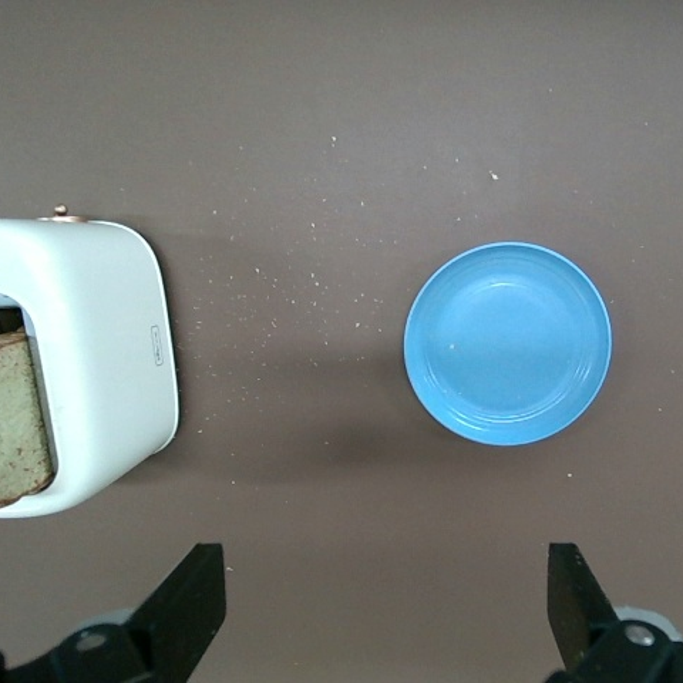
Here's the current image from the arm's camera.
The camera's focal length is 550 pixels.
> The blue plate seen at (508, 327) is fixed in place; which horizontal direction should the toaster be shifted to reach it?
right
> If the gripper fingers can only open to 37 centimeters, is the blue plate seen at (508, 327) narrow enough to fit between them? Answer yes or no.
Yes
> Using the wrist camera's axes, express the position of the bread slice seen at (6, 441) relative to the toaster seen at (81, 281) as left/right, up/down and forward/back distances. Measure in centimeters. Round it. Use signs: + is right and up and forward.
-2, -11, -4
> Take the bread slice as the reference point: in the frame, is the blue plate seen at (508, 327) up or down from it?
up
> The bread slice is where the blue plate seen at (508, 327) needs to go. Does it have to move closer to the camera or farther from the camera?
closer
